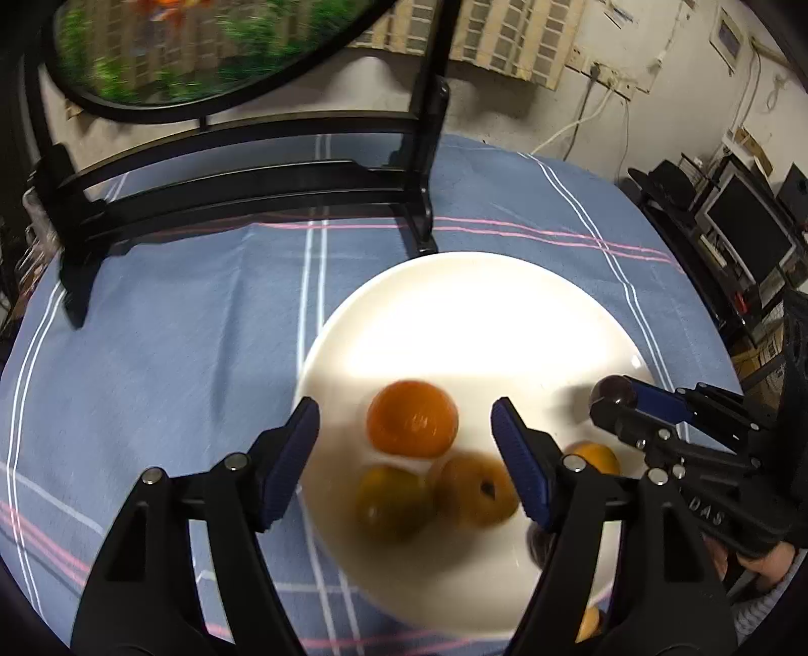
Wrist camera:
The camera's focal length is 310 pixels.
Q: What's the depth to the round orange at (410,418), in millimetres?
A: 137 millimetres
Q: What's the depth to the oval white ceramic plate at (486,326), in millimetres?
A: 217 millimetres
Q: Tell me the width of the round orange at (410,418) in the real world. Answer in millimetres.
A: 44 millimetres
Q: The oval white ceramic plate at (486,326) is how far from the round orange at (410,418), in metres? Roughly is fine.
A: 0.11 metres
